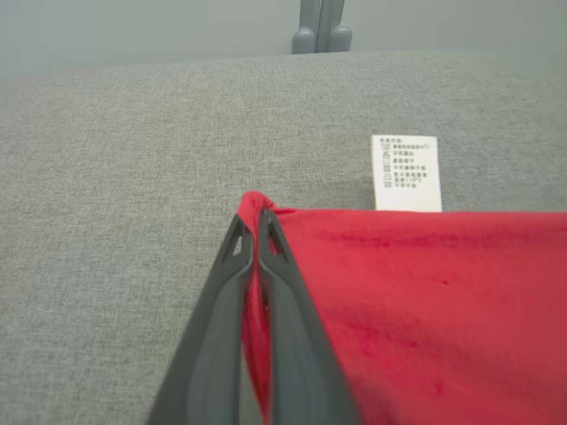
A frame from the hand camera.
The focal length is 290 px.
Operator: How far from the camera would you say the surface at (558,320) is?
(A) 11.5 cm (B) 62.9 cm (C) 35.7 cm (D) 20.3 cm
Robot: A
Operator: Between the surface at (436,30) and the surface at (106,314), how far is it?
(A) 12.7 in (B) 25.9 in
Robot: B
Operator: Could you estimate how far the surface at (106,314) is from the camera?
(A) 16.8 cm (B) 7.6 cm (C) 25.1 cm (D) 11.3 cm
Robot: D
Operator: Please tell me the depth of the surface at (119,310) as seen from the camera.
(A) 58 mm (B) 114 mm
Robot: B
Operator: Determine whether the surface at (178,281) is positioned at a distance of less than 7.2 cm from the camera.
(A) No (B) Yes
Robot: A
